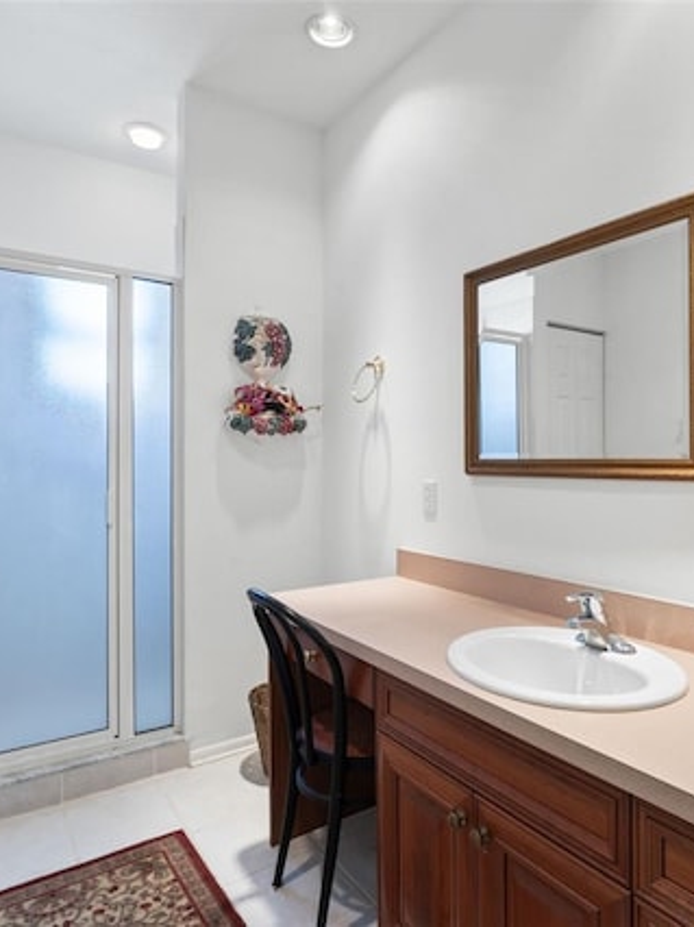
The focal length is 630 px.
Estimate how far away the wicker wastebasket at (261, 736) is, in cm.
237.1
